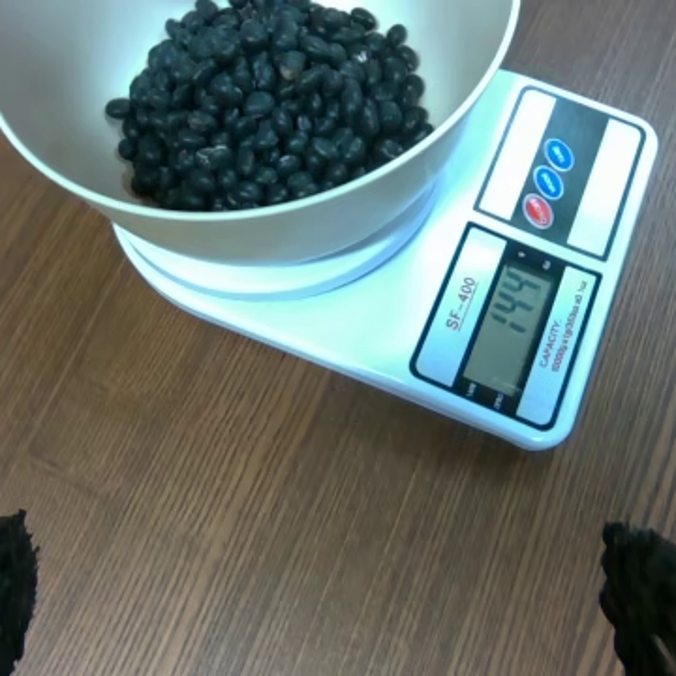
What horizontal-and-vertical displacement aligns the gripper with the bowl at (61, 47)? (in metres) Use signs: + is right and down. (-0.10, -0.07)
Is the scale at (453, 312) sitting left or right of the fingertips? right
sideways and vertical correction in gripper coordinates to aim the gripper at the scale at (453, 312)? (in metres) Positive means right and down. (0.05, 0.02)
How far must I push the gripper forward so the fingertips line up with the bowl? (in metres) 0.17
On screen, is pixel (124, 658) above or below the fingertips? below
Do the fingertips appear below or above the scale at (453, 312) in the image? below
